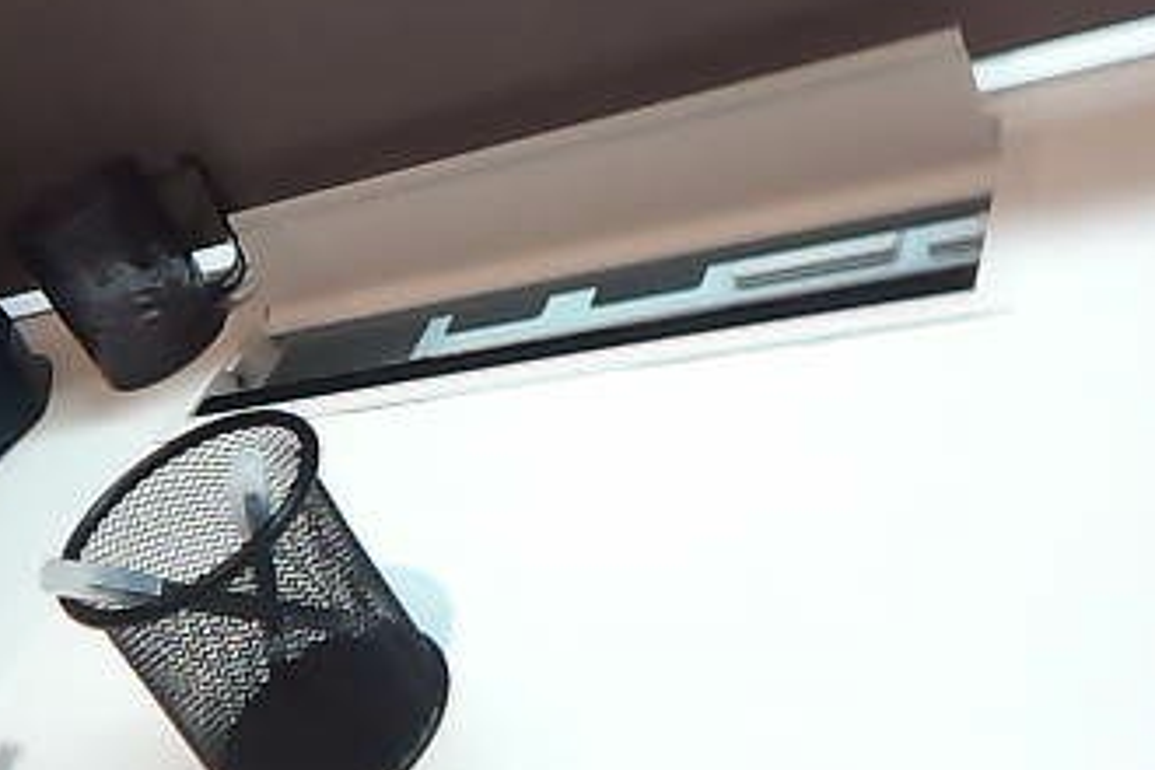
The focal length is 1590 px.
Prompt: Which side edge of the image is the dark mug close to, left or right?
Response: Left

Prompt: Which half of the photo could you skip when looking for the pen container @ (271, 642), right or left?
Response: Right

